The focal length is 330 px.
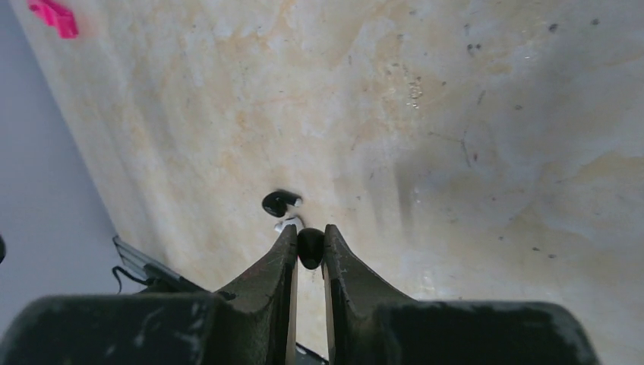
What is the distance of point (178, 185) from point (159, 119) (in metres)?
0.07

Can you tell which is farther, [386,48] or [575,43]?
[386,48]

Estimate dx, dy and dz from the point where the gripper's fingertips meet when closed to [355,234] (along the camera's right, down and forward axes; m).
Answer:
(0.024, 0.009, 0.047)

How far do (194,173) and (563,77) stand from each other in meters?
0.29

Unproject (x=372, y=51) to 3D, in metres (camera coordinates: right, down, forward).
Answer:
(0.022, -0.059, 0.144)

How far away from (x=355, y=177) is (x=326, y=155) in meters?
0.02

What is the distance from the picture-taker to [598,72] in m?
0.10

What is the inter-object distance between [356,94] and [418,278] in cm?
10.2

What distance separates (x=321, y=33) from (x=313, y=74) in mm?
21

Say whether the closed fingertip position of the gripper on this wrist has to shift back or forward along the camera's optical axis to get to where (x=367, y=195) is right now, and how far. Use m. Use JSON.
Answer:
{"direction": "forward", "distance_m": 0.029}

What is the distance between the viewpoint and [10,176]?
611mm

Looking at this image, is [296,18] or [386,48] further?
[296,18]

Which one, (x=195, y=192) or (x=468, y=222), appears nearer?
(x=468, y=222)

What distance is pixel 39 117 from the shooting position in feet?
2.08

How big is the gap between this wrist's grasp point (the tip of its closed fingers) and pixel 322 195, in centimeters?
5.6

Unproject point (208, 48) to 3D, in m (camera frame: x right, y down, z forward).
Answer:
(-0.078, -0.094, 0.225)

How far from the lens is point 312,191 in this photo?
208 millimetres

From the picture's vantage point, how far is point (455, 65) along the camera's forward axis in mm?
123

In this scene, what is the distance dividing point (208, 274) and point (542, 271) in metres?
0.36

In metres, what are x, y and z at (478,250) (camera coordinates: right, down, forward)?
(0.070, 0.029, 0.146)

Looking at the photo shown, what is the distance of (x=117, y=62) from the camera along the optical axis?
0.35 meters

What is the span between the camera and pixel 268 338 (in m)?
0.05

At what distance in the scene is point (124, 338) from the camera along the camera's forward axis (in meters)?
0.03

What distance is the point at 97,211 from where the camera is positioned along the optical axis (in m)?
0.72

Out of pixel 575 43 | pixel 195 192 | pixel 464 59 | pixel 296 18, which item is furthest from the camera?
pixel 195 192

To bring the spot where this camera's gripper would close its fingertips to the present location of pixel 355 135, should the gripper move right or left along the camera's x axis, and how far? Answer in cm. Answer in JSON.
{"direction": "right", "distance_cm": 2.1}

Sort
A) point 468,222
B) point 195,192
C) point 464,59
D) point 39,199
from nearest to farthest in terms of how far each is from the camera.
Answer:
point 464,59 → point 468,222 → point 195,192 → point 39,199
